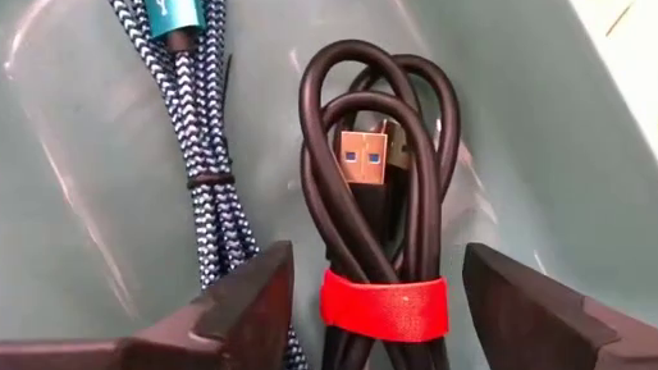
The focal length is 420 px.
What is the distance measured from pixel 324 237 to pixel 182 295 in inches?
1.93

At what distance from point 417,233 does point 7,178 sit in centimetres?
11.4

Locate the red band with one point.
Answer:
(380, 304)

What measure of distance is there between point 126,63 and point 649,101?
172 mm

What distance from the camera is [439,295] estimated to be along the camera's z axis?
3.70 inches

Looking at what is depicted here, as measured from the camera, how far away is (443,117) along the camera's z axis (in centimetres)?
11.6

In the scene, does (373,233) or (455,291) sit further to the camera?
(455,291)

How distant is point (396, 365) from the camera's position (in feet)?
0.32

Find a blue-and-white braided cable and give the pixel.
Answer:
(197, 110)

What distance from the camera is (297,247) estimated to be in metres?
0.12

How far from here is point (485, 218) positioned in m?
0.13

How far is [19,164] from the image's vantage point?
12.1 cm

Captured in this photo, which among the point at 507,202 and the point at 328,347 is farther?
the point at 507,202

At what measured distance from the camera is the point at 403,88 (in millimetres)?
112

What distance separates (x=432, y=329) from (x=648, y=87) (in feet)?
0.39

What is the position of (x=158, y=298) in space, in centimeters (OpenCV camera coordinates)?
(-4.9, 3.3, 12.1)

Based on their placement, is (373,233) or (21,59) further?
(21,59)

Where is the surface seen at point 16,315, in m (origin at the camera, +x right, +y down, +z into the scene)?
(-0.084, 0.035, 0.114)

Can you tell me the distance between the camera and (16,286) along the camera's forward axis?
0.12 meters
